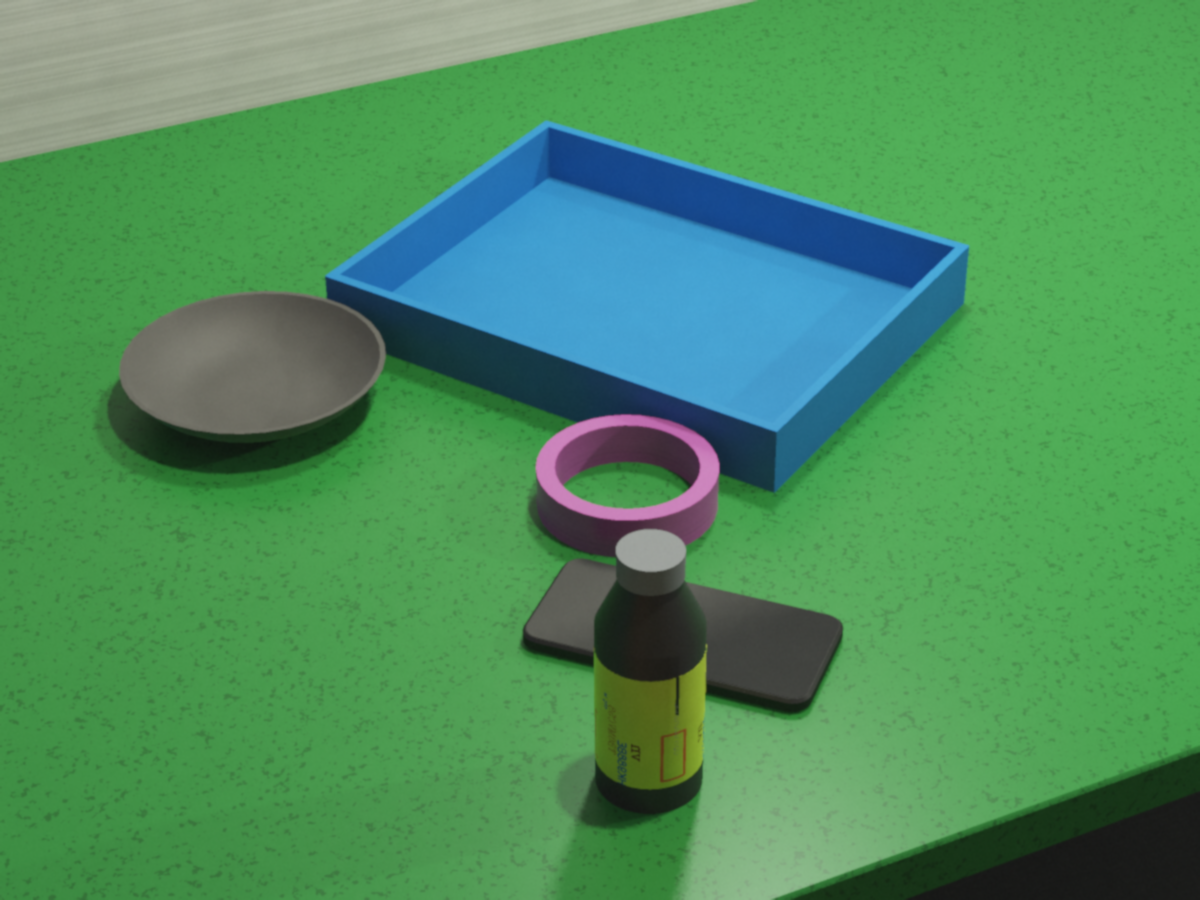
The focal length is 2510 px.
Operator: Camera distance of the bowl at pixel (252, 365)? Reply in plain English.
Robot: It's about 1.43m away.
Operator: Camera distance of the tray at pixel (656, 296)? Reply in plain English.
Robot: It's about 1.49m away.
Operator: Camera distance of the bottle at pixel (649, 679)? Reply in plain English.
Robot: It's about 1.08m away.
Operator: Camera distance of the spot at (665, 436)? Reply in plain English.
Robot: It's about 1.34m away.
